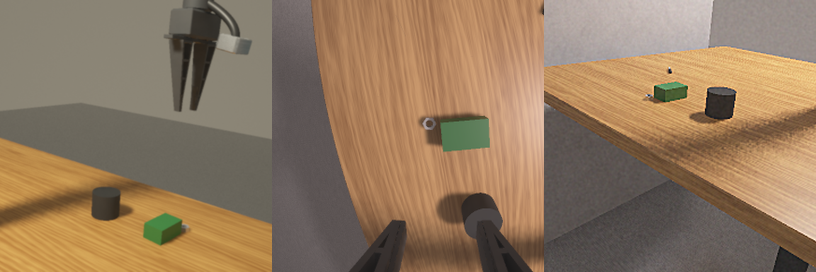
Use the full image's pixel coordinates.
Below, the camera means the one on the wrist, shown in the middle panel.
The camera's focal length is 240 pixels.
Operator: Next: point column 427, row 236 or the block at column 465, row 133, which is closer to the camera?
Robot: the block at column 465, row 133
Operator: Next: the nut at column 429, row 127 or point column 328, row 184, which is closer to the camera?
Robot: the nut at column 429, row 127
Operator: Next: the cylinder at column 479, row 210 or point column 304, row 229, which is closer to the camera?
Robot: the cylinder at column 479, row 210
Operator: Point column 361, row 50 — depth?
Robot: about 31.5cm
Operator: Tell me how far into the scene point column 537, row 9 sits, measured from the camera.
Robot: about 27.0cm
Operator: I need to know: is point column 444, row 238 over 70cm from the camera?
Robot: no
